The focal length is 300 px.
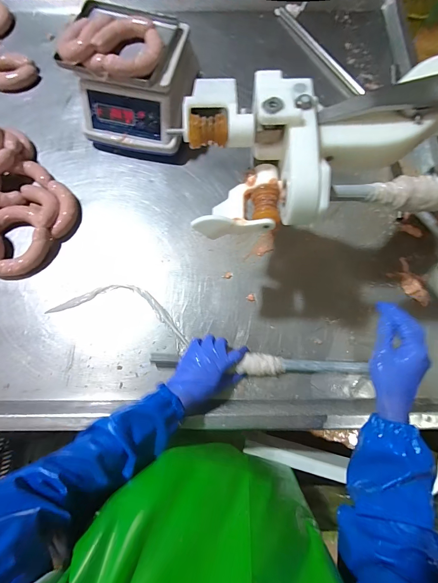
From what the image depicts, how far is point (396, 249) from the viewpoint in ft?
2.141

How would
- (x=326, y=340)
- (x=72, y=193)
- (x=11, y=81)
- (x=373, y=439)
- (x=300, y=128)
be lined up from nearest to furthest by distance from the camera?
(x=300, y=128), (x=373, y=439), (x=326, y=340), (x=72, y=193), (x=11, y=81)

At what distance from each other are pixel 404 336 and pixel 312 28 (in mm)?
911

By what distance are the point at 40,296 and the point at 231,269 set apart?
0.409 m

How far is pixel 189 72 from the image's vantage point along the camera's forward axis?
699mm

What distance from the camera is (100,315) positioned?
23.78 inches

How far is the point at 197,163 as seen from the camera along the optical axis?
71.6cm

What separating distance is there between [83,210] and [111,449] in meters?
0.513

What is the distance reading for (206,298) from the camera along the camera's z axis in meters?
0.617

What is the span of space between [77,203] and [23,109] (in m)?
0.336

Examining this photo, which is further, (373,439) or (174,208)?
(174,208)

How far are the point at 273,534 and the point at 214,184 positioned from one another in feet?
2.089

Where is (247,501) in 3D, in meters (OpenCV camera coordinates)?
(0.034, 0.253, 0.355)

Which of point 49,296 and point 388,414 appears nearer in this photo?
point 388,414

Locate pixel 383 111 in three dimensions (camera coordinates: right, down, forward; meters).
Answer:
(0.212, -0.233, 0.382)

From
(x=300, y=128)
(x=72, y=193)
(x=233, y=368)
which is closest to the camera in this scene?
(x=300, y=128)

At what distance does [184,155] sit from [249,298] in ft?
1.261

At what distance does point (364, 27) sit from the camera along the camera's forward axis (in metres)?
0.834

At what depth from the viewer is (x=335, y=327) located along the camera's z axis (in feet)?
1.949

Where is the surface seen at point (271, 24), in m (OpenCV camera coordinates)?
(0.148, -0.758, 0.839)

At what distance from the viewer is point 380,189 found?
372mm

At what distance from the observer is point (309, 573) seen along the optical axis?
278mm

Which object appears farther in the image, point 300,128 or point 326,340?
point 326,340
